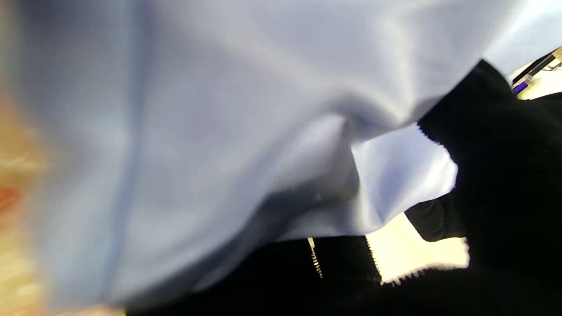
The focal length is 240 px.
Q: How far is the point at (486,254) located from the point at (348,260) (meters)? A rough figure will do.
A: 0.04 meters
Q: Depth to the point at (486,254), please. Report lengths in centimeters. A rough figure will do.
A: 5 centimeters
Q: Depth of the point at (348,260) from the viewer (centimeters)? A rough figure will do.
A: 9 centimeters
